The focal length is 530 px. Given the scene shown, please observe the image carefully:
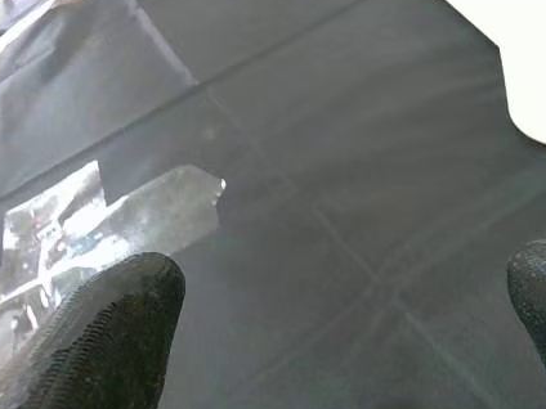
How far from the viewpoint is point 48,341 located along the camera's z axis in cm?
6.8

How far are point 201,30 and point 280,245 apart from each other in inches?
9.53

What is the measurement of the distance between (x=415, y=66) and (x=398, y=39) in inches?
1.23

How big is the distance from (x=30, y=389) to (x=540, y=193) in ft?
0.596

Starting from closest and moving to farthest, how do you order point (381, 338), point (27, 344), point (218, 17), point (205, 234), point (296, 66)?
point (27, 344) < point (381, 338) < point (205, 234) < point (296, 66) < point (218, 17)

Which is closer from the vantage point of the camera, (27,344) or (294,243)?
(27,344)

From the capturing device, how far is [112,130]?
33.3 cm

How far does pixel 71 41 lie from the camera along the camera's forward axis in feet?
1.628

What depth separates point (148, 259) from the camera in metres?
0.092

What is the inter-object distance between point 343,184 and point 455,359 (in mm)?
94

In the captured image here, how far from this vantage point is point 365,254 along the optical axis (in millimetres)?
201

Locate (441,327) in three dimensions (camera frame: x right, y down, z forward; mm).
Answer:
(55, 41, 169)

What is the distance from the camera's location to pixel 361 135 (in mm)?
246

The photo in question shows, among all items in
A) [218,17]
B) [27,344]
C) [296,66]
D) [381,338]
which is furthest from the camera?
[218,17]

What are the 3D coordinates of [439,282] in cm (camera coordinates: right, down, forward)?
(5.9, 2.7, 18.1)

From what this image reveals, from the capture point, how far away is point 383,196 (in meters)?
0.217

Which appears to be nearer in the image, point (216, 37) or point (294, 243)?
point (294, 243)

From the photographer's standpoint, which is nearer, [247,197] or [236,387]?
[236,387]

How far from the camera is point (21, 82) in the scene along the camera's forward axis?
1.515ft

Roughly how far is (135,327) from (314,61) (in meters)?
0.254

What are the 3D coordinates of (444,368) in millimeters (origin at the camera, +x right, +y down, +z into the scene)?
(53, 51, 158)

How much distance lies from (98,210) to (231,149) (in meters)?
0.074

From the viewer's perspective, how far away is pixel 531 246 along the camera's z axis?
0.299 feet
